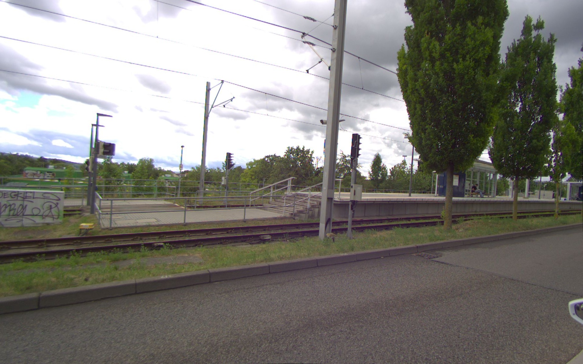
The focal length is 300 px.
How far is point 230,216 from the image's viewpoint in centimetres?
1239

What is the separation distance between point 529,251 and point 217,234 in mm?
8359

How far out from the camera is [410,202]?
1894 centimetres

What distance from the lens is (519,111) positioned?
1284 cm

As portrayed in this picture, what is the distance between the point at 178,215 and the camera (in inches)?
484

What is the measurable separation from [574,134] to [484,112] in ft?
52.0

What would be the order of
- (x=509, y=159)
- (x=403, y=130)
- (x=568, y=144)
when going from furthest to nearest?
(x=568, y=144)
(x=509, y=159)
(x=403, y=130)

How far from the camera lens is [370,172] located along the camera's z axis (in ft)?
130

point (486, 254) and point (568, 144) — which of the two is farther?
point (568, 144)

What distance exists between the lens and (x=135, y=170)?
24764 mm

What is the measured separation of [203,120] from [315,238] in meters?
13.0

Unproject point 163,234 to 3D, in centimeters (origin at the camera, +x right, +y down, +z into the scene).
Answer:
(-422, 156, 967)

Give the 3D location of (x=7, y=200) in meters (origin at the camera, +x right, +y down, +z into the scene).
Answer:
(-9.94, 0.55, 10.37)

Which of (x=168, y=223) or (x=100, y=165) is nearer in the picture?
(x=168, y=223)

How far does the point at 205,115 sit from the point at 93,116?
7.49m

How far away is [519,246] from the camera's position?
312 inches

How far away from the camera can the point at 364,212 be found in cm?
1668

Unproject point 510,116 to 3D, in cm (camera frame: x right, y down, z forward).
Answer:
(939, -281, 1293)

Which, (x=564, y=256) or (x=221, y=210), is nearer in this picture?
(x=564, y=256)

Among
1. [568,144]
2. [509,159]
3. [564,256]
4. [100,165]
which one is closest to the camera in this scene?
[564,256]

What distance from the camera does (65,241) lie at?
838 cm

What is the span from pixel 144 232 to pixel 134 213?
143 inches

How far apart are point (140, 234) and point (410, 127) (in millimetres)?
10151
